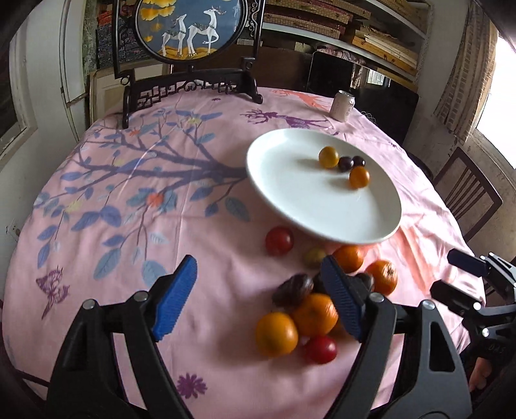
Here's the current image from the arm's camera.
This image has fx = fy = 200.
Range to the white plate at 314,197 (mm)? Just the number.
274
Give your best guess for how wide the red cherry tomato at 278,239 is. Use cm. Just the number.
2.9
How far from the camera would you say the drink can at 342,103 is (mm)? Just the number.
490
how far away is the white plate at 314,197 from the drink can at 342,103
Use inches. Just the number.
15.5
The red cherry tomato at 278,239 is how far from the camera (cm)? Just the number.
20.0
